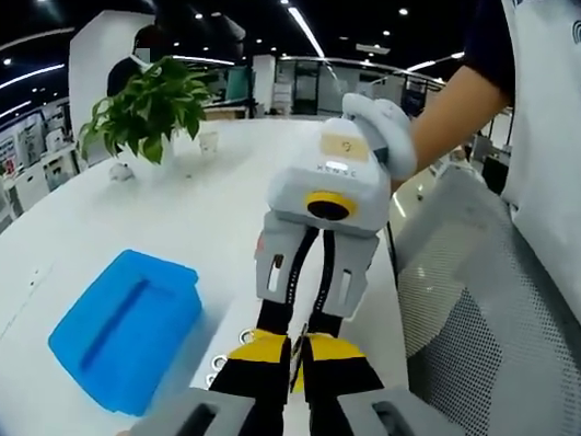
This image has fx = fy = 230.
> At what distance from the camera does pixel (312, 101) appear? Roughly is fine.
The z-distance from the camera to pixel (312, 101) is 231 inches.
> The potted plant near (146, 103) or pixel (372, 172), farther from camera?
Depth comparison of the potted plant near (146, 103) and pixel (372, 172): the farther is the potted plant near (146, 103).
> Tell me how far into the scene pixel (323, 332) sits, measured from the camera. Roughly is fine.
The camera is separated from pixel (323, 332) by 6 inches.
> Checking: how far is pixel (221, 313) from my camera right now? Roughly is fine.
Along the camera's viewing axis, pixel (221, 313) is 9 inches out.
> Tell me the distance from the viewpoint to pixel (170, 333). Roughly is fine.
Pixel (170, 333) sits 7 inches from the camera.
> Which one is less deep in the scene, pixel (468, 282) or pixel (362, 145)?
Comparing pixel (468, 282) and pixel (362, 145), the smaller distance from the camera belongs to pixel (362, 145).
> How far off is the potted plant near (146, 103) from pixel (323, 332)? Roughly is fine.
The actual distance between pixel (323, 332) and the potted plant near (146, 103) is close to 22 inches.
> Measure how far pixel (170, 333) and pixel (362, 145) are from each other. Roughly is fine.
The real-world distance between pixel (170, 333) and pixel (362, 145) is approximately 9 inches.
